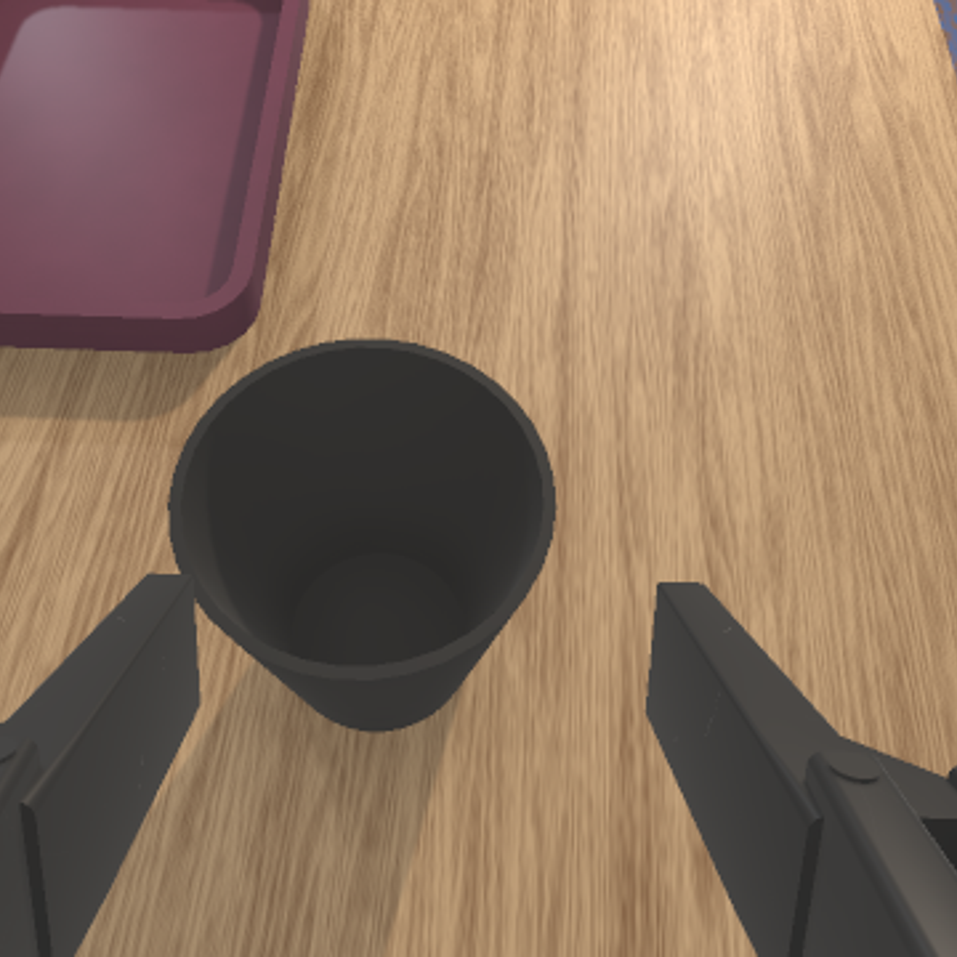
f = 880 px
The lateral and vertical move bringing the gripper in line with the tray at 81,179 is 157 mm left and 87 mm up.
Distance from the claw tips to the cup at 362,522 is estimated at 152 mm.
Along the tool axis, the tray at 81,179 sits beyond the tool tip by 290 mm.
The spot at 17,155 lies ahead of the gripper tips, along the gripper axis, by 300 mm.
